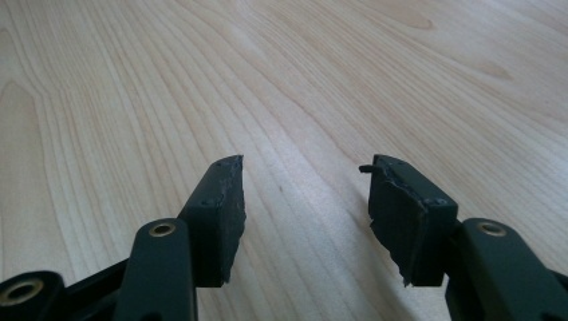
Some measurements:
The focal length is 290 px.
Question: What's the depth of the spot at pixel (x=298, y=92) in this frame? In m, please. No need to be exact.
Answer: 0.15

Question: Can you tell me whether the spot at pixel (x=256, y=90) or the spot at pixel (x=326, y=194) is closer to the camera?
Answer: spot at pixel (x=326, y=194)

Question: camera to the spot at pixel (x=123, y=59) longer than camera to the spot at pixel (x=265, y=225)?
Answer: Yes

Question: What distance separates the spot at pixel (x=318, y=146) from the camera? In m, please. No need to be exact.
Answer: 0.13

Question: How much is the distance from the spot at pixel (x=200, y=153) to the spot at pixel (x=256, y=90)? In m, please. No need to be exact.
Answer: 0.04

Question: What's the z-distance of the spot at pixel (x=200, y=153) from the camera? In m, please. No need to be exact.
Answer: 0.13

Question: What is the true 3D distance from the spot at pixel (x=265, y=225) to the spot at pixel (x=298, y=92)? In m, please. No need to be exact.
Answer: 0.07

